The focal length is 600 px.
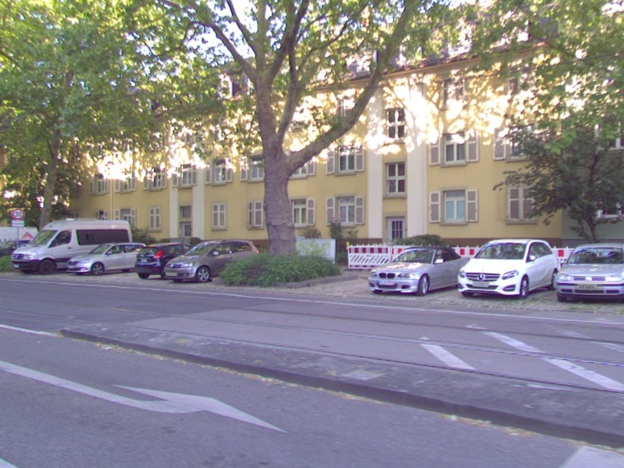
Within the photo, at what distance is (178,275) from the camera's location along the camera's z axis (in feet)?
73.1

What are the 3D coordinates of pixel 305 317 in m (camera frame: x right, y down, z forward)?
(-0.12, 1.55, 11.52)

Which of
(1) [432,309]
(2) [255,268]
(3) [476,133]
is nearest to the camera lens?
(1) [432,309]

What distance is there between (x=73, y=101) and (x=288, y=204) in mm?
10378

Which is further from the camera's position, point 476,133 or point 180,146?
point 180,146

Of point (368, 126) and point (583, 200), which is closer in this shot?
point (583, 200)

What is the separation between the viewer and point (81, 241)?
99.1 ft

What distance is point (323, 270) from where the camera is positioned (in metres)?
21.9

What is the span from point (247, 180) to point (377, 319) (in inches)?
1140

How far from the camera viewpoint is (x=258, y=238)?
38.5 meters

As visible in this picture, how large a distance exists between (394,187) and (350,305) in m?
19.0

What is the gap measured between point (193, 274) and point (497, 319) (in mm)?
13632

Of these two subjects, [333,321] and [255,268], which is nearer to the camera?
[333,321]

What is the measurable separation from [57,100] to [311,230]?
14.0 metres

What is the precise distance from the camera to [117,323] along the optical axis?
35.2ft

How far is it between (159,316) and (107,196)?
3907 centimetres

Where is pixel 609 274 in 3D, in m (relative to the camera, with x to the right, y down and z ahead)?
(7.07, 0.94, 14.10)

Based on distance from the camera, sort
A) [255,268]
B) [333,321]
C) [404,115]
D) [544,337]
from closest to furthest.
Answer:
1. [544,337]
2. [333,321]
3. [255,268]
4. [404,115]

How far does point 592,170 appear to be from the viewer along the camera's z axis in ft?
80.0

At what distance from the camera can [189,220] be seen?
1678 inches

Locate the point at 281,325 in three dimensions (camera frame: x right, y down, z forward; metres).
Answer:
(-0.51, 1.53, 10.36)

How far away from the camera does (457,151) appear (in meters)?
30.8

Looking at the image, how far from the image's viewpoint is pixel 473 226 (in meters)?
29.8
